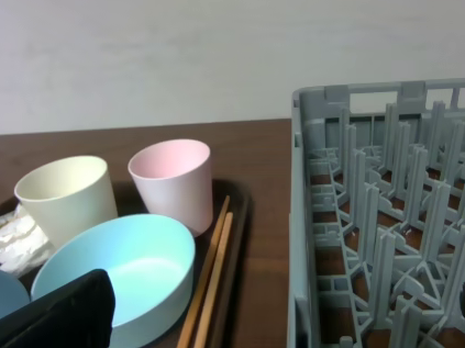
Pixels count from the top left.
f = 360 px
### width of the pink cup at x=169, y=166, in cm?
The pink cup at x=169, y=166 is roughly 6.7 centimetres across.

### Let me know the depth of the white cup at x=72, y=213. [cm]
The estimated depth of the white cup at x=72, y=213 from the camera is 30.8 centimetres.

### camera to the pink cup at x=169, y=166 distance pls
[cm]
The pink cup at x=169, y=166 is at a depth of 37.6 centimetres.

